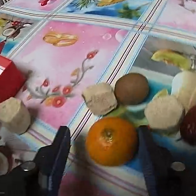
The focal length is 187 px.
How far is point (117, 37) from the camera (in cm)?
19.3
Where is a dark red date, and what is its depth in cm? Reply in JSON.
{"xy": [195, 123], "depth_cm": 10.6}
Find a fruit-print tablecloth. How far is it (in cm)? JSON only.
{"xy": [195, 20], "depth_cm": 18.6}
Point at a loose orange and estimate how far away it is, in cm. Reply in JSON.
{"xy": [111, 141], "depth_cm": 10.3}
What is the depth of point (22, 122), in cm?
13.9
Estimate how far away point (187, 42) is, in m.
0.169
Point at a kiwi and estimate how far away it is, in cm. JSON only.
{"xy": [131, 87], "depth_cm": 13.1}
